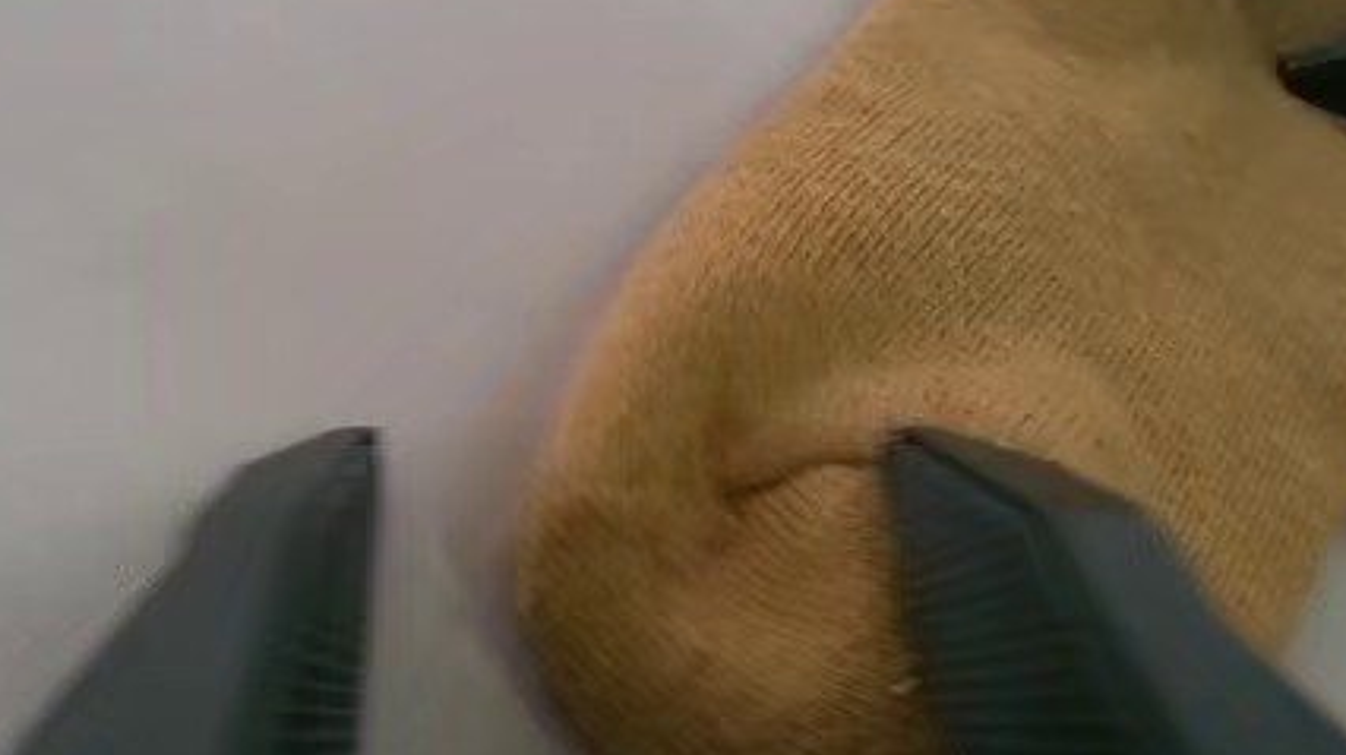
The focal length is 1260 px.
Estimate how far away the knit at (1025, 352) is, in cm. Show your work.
True size ≈ 7.6 cm
Edge pixels: (762, 121), (1303, 597)
Size in pixels = √((1303 − 762)² + (597 − 121)²) = 721 px
Depth = focal length × true size ÷ size in pixels = 1260 × 7.6 ÷ 721 = 13.3 cm
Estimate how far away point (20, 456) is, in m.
0.102
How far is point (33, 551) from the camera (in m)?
0.098
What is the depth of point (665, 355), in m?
0.113
